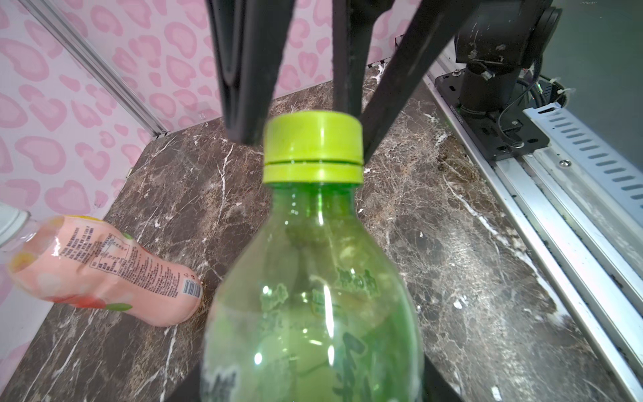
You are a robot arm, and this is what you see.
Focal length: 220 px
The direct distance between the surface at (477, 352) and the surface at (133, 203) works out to 624 mm.
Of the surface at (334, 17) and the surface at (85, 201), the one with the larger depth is the surface at (85, 201).
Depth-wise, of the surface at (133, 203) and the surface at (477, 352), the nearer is the surface at (477, 352).
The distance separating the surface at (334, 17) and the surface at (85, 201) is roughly 665 mm.
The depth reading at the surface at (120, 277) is 214 mm.
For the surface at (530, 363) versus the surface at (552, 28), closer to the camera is the surface at (530, 363).
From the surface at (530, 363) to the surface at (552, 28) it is 293 mm.
